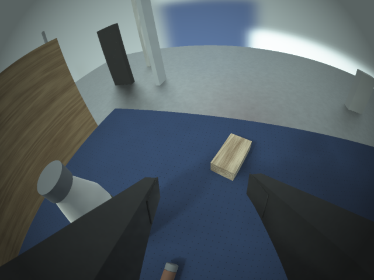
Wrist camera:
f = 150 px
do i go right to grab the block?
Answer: yes
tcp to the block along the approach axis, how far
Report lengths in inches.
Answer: The block is 4.9 inches ahead.
